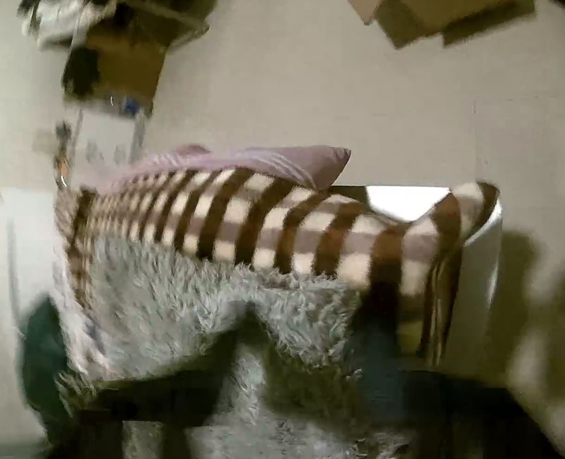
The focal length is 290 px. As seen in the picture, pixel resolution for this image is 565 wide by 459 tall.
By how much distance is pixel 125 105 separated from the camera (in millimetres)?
1350

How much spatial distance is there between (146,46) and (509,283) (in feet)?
6.59

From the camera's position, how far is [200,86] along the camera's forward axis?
1.10m

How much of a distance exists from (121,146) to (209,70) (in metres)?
0.76

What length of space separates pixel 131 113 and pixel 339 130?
1.36 m

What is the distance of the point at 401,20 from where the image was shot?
1.669 ft

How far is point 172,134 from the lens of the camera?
4.021 ft

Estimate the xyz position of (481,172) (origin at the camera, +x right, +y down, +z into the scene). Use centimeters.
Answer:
(35.5, -10.5, 41.6)

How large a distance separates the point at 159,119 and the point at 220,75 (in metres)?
0.55

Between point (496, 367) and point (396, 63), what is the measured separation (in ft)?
2.17

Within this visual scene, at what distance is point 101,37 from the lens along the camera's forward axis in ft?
3.60

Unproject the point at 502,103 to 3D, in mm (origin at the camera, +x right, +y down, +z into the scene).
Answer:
(402, -240, 376)

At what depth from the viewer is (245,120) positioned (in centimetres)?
87.1

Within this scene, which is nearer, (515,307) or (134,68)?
(515,307)

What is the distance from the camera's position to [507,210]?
14.94 inches

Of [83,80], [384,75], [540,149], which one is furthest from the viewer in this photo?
[83,80]

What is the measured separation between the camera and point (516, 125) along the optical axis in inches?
14.17

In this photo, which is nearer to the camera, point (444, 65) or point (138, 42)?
point (444, 65)

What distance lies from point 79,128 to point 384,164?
5.047ft

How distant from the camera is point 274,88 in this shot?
78.8 cm

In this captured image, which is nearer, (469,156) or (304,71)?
(469,156)

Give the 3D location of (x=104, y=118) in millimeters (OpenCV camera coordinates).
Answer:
(-1033, -635, 1324)

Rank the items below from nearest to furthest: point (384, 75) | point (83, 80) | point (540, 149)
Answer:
point (540, 149), point (384, 75), point (83, 80)
